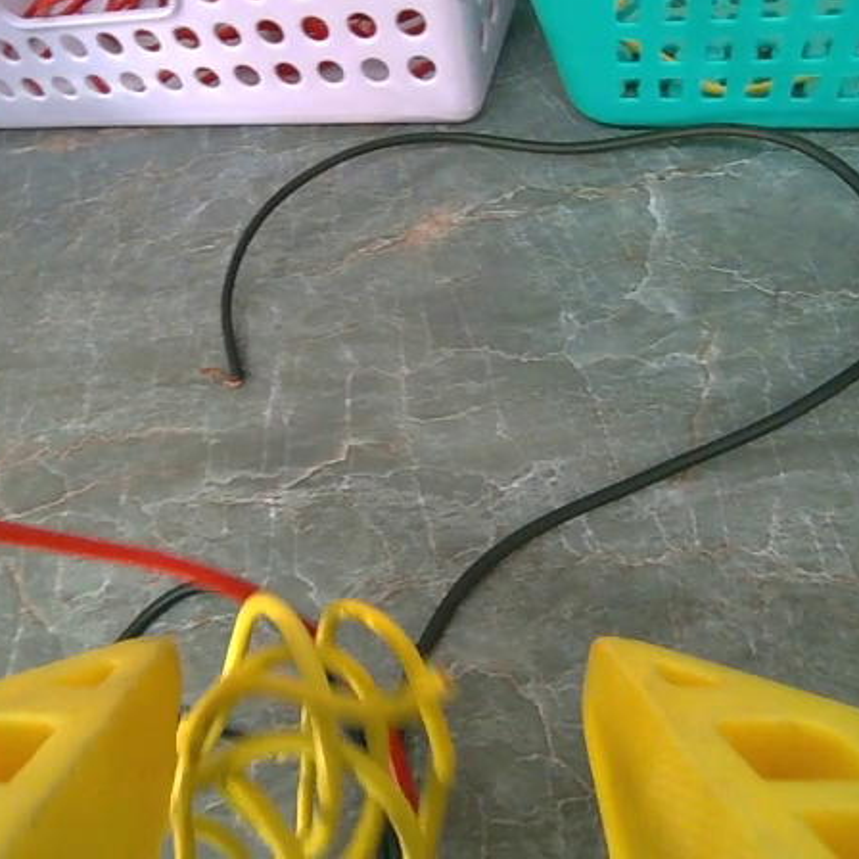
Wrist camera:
distance from camera to the white basket at 252,29?
Answer:
0.222 m
What is the depth gap between the gripper fingertips and the teal basket at 802,33, along the approach direction only?
Answer:
0.118 m
How much left-right adjustment before the fingers are lined up with the teal basket at 802,33?
Answer:
right 0.095 m
Where does the white basket at 252,29 lie vertically with respect to the gripper's line of approach, according to the wrist camera?
Answer:
up 0.073 m
